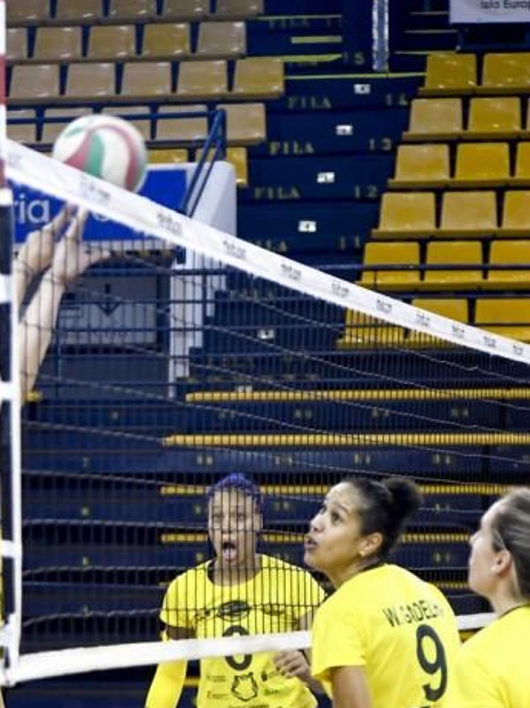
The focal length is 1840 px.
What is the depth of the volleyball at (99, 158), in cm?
460.2
